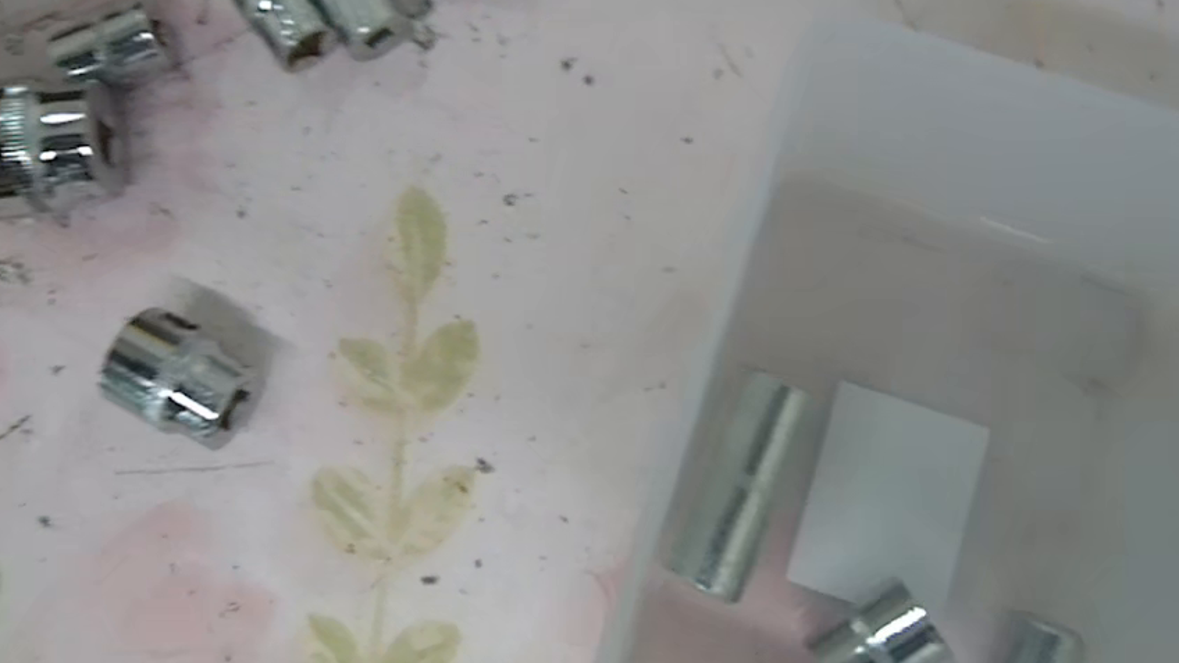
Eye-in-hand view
In real life, the chrome socket at (180, 381) is about 34 millimetres long.
The chrome socket at (180, 381) is at a depth of 216 millimetres.
